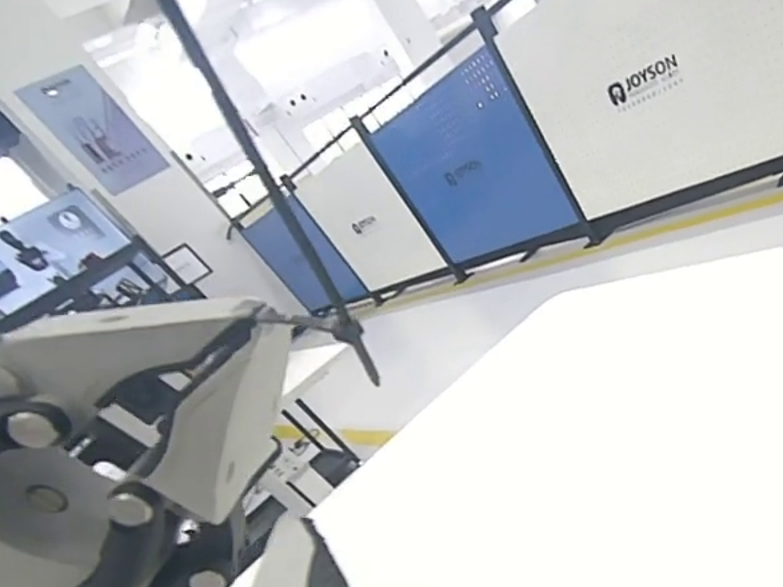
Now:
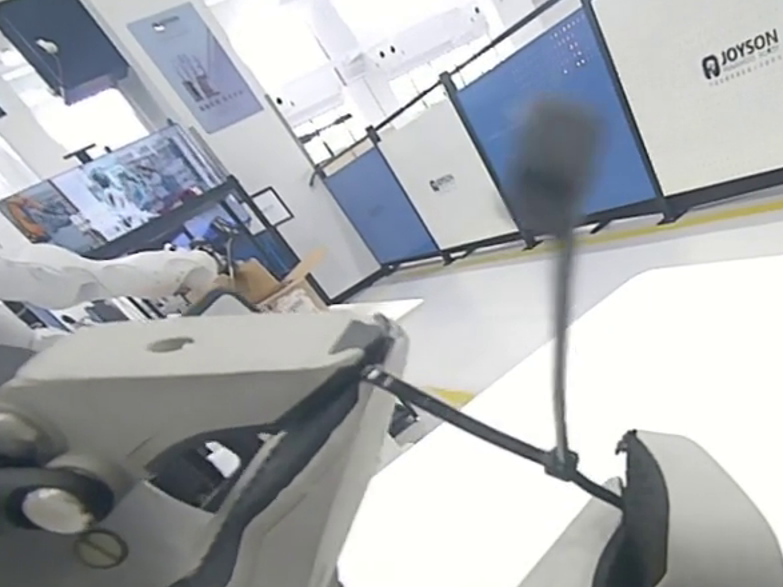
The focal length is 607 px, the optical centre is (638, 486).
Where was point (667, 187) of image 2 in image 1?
[589, 211]
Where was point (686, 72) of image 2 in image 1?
[594, 100]
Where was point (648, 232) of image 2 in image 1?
[576, 256]
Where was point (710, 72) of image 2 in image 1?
[617, 99]
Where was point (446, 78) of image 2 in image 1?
[357, 121]
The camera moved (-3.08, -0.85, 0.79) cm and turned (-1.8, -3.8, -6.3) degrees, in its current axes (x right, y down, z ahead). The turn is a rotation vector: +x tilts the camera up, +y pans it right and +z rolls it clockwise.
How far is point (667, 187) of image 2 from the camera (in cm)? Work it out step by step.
In image 1: (589, 211)
Lens distortion: small
Without the rotation = (589, 211) rotated by (1.8, 3.8, 6.3) degrees = (661, 187)
Parallax in x = 661 - 667 = -6 px, too small to triangulate
Estimated depth ~ 301.1 cm
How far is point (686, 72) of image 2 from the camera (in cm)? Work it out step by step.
In image 1: (594, 100)
Lens distortion: small
Without the rotation = (594, 100) rotated by (1.8, 3.8, 6.3) degrees = (678, 72)
Parallax in x = 678 - 686 = -8 px, too small to triangulate
Estimated depth ~ 253.8 cm
